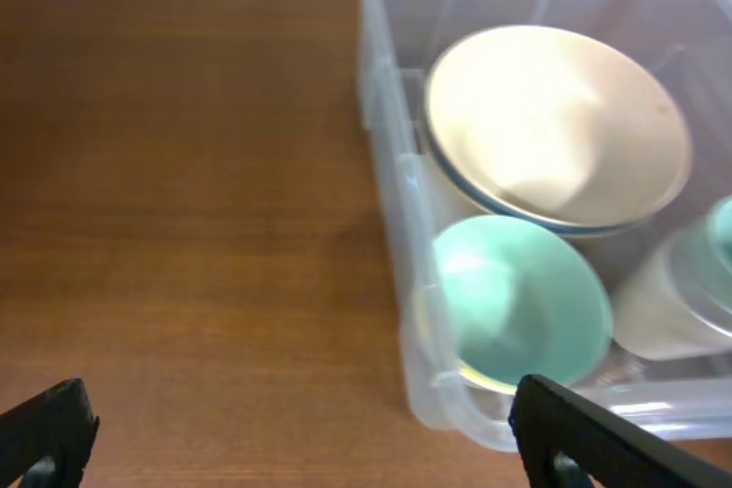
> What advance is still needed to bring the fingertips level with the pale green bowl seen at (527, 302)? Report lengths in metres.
0.205 m.
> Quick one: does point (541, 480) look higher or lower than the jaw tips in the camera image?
In the camera image, point (541, 480) appears lower than the jaw tips.
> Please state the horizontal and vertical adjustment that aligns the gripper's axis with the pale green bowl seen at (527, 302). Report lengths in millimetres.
You'd move 165 mm to the right and 111 mm down.
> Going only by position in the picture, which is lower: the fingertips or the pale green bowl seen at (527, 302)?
The fingertips are lower in the picture.
